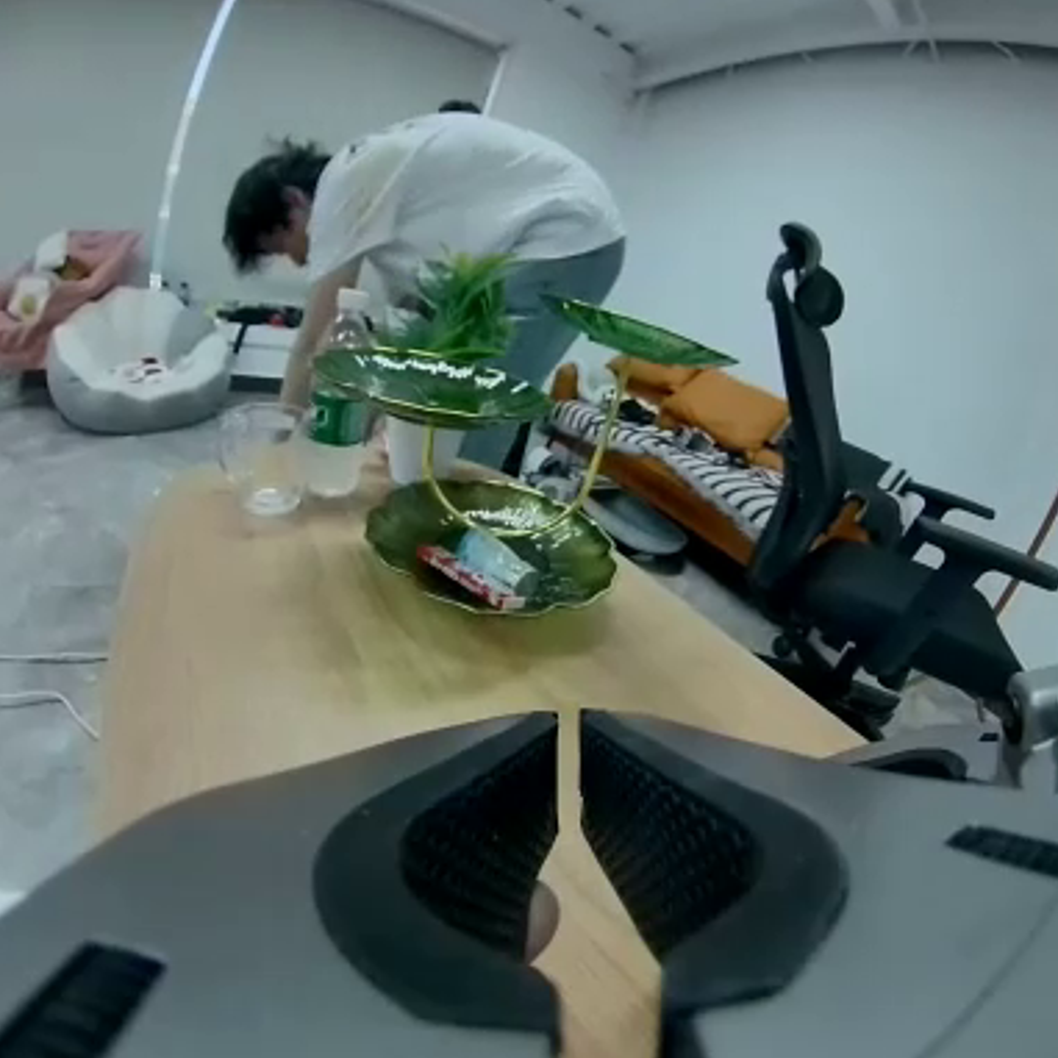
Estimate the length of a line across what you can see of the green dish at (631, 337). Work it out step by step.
Actual size ~ 12.8 cm
Edge pixels: (555, 312), (716, 366)
Size in pixels = sqrt((716 - 555)**2 + (366 - 312)**2) = 170 px
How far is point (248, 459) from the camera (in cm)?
38.5
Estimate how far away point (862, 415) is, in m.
1.62
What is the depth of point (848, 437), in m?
1.68
